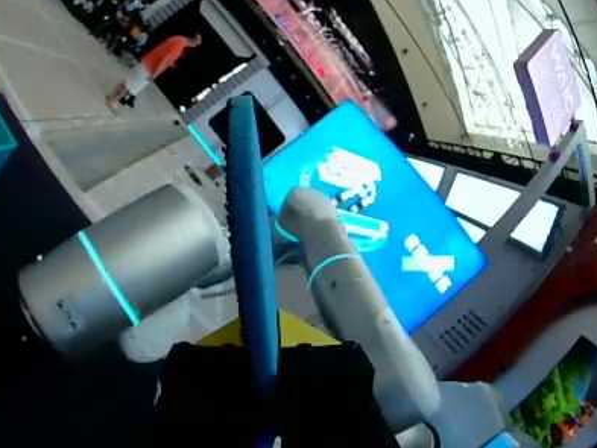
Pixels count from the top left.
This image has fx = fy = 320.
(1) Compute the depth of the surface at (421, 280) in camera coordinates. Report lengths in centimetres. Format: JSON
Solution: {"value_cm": 136.3}
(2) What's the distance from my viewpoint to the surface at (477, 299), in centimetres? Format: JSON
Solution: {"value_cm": 246.4}
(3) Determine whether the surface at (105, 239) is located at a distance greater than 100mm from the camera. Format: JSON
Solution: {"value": true}
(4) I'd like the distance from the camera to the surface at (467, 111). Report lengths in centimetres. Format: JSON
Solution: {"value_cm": 525.2}
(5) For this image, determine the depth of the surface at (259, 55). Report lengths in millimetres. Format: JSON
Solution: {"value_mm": 6780}
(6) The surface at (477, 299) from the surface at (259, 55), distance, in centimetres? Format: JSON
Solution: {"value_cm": 680.2}
